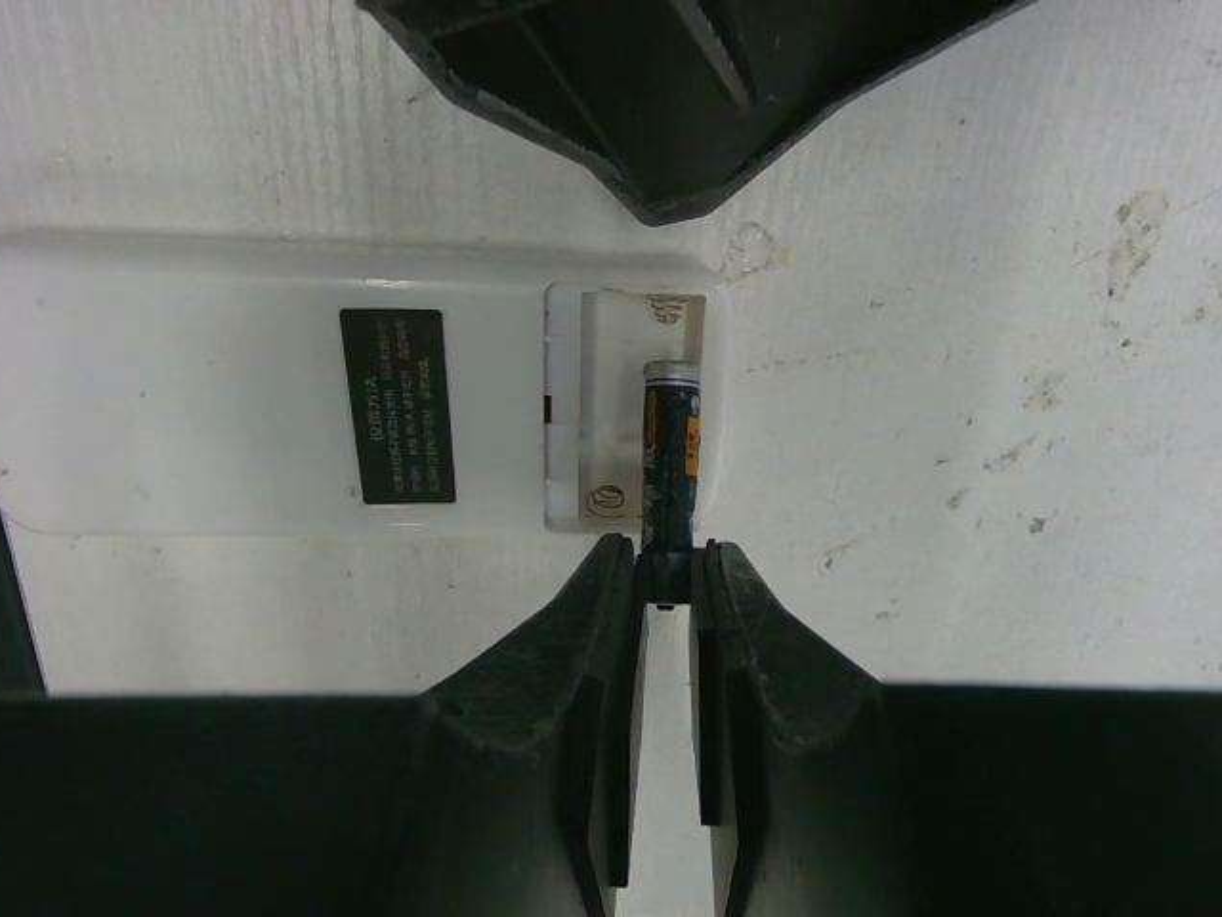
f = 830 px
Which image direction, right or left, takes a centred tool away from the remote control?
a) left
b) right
b

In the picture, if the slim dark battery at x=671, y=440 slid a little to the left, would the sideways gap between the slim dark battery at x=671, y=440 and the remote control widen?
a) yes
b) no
b

